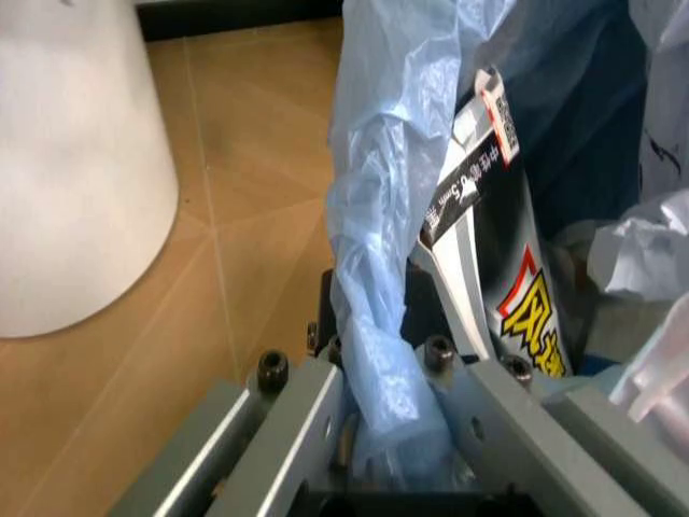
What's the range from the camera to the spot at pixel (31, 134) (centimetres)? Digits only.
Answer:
34.2
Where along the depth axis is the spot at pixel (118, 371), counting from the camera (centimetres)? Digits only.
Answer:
48.3
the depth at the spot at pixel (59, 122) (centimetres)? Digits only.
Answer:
35.8
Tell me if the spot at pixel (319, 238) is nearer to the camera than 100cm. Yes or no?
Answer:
yes
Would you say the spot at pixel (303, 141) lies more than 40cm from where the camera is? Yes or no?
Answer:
yes
